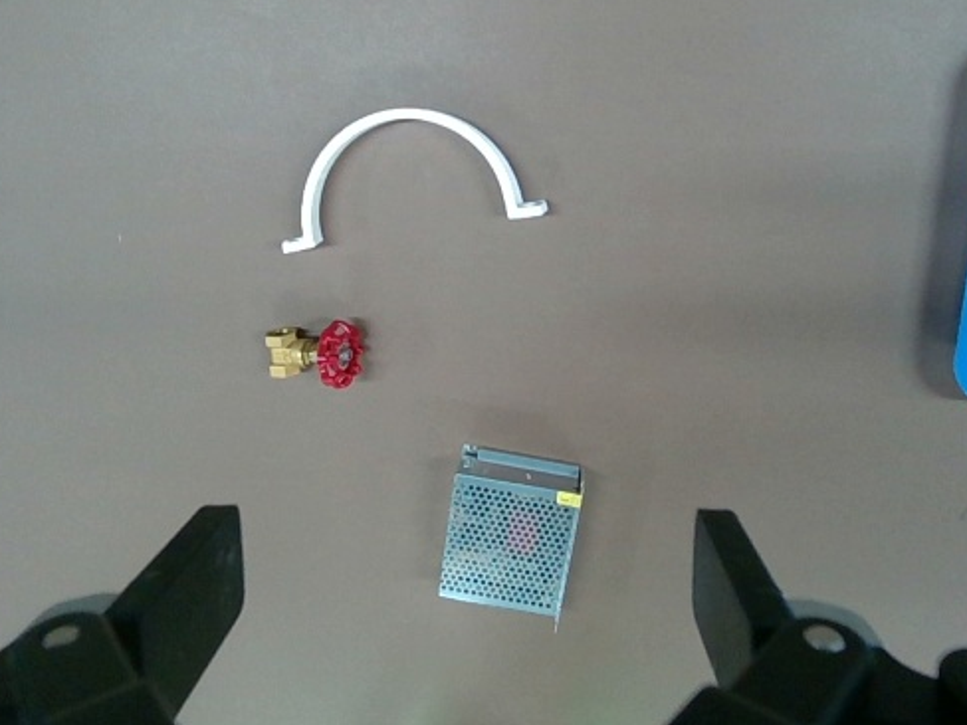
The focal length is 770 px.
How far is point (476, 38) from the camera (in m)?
0.556
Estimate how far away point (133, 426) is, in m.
0.642
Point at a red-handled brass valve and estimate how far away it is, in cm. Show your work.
Location: (335, 351)
Edge pixels: (270, 353), (361, 353)
Apparent size = 361 - 270 = 91 px
Actual size: about 7.2 cm
Distance = focal length * actual size / apparent size = 770 * 7.2 / 91 = 60.9 cm
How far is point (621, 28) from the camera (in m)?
0.547
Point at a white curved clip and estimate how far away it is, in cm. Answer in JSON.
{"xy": [520, 208], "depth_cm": 55.6}
